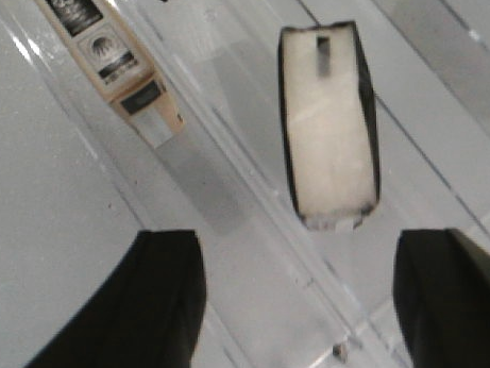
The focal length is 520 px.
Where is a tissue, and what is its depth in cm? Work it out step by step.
Location: (327, 124)
Opposite edges: (320, 27), (338, 222)
Apparent span = √((338 − 320)² + (222 − 27)²) = 196 px
Physical span ≈ 5.6 cm
Depth = focal length × physical span / apparent span = 520 × 5.6 / 196 = 14.9 cm
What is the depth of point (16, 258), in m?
0.276
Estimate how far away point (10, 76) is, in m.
0.300
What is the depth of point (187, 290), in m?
0.098
